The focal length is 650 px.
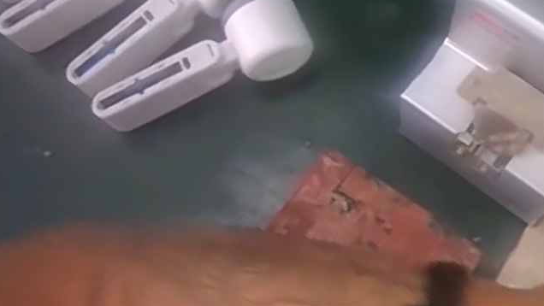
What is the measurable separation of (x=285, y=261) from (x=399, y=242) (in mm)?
107

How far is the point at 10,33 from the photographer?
0.528m

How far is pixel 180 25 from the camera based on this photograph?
51.2cm

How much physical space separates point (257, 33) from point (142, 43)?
90mm

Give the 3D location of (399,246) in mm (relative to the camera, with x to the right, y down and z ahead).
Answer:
(85, 63, 433)

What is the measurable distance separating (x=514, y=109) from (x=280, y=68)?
184 mm

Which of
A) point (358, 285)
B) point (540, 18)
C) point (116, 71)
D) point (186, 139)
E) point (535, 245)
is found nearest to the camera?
point (358, 285)

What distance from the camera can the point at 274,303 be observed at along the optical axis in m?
0.348

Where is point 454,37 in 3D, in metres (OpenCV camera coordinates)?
(0.123, -0.078, 0.423)

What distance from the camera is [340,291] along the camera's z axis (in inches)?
13.60

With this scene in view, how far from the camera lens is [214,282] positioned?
0.350 meters

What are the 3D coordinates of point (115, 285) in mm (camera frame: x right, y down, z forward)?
(-77, 66, 346)

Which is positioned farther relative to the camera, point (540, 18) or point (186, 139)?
point (186, 139)

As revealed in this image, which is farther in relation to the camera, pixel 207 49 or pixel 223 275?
pixel 207 49

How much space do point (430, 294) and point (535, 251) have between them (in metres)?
0.154

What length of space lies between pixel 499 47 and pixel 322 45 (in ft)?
0.550

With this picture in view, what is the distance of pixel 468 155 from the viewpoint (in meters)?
0.419

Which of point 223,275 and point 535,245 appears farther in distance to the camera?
point 535,245

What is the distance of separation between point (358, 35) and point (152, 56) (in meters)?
0.170

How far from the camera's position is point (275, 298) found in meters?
0.349

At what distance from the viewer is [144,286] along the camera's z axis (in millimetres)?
348

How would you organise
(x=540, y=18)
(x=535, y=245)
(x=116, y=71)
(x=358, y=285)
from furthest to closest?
(x=116, y=71) → (x=535, y=245) → (x=540, y=18) → (x=358, y=285)

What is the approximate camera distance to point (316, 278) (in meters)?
0.353
